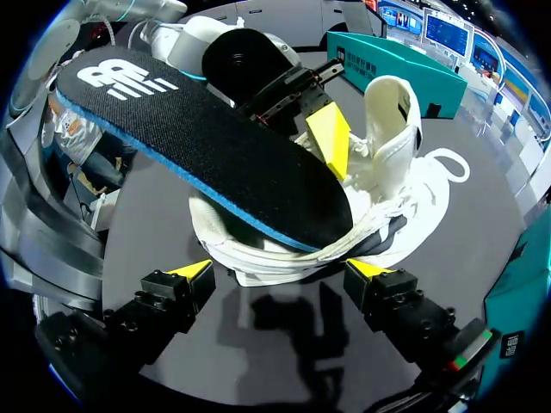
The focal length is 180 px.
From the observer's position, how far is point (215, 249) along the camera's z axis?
10.9 centimetres

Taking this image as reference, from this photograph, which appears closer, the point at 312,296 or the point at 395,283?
the point at 395,283

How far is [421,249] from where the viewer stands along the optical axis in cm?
17.2

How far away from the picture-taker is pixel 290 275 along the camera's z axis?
0.544ft

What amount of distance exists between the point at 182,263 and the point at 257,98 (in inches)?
8.23

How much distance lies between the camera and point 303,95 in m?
0.12

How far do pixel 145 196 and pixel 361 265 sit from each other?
13.69 inches

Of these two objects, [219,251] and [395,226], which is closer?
[219,251]

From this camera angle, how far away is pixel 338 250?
9.9 centimetres

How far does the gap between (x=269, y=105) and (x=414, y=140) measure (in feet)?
0.38

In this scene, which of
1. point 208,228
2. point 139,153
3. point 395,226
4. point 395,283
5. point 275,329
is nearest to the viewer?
point 395,283

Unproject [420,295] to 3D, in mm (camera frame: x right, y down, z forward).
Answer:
(65, 45, 56)

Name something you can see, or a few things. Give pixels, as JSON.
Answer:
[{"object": "white shoe", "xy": [392, 194]}]

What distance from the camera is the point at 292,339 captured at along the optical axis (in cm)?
14.4

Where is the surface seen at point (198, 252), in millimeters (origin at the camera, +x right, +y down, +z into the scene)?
(-102, 69, 207)

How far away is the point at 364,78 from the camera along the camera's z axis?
34.1cm

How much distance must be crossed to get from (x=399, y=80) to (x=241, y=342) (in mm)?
265

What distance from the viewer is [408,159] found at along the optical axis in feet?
0.28
